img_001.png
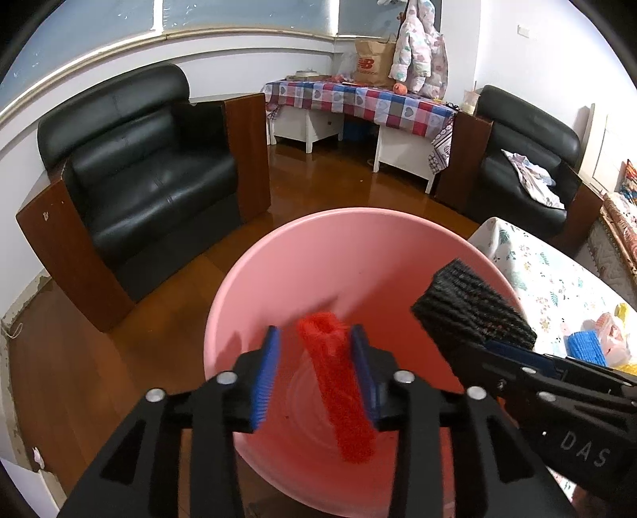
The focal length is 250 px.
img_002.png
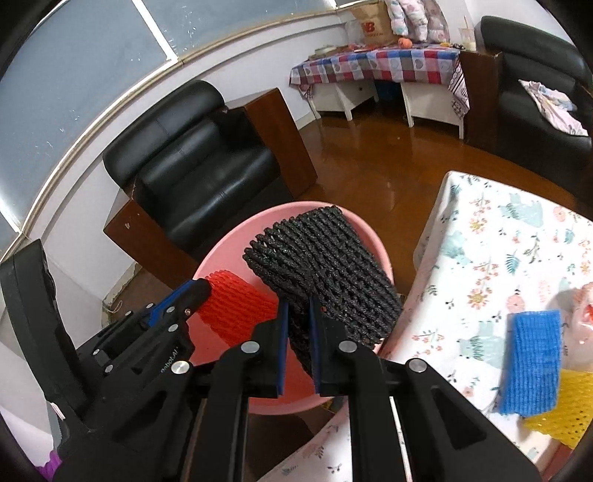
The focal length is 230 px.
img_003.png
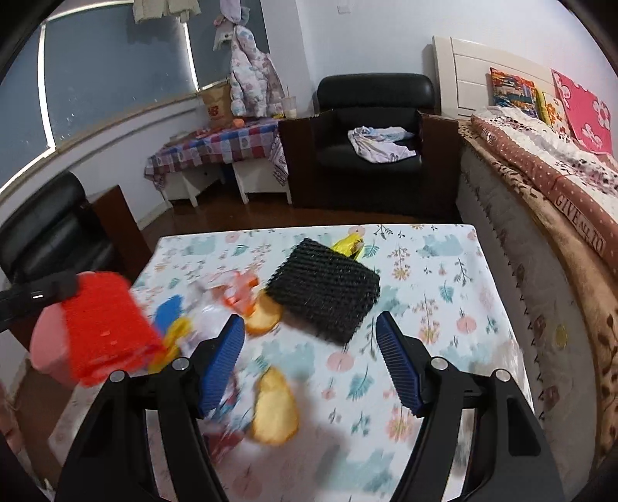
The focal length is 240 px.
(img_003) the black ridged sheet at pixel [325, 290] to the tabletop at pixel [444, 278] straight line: 5.6 in
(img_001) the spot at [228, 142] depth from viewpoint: 28.1 in
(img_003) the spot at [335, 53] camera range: 50.4 in
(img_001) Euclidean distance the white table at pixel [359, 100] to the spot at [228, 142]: 34.2 in
